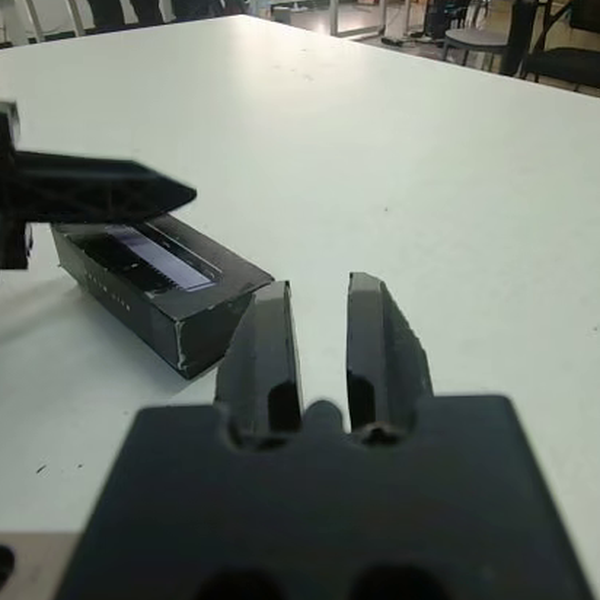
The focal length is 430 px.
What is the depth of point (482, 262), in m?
0.268
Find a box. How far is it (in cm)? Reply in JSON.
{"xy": [176, 287], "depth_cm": 19.5}
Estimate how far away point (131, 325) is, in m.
0.210
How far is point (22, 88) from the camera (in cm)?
51.8
